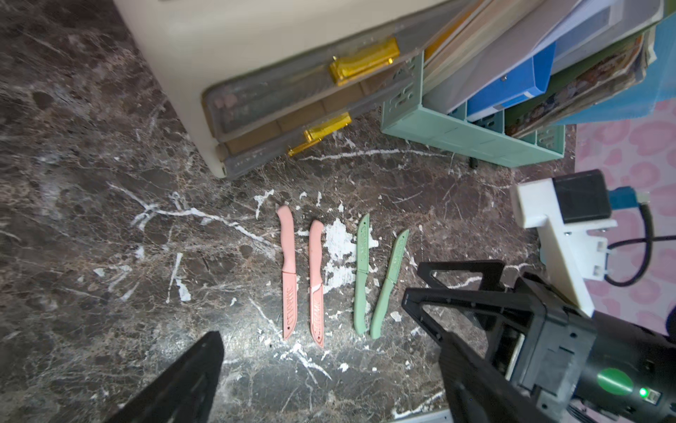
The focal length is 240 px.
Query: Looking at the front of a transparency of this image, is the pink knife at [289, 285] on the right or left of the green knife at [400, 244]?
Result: left
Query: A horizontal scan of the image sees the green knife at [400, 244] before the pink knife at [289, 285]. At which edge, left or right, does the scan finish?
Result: left
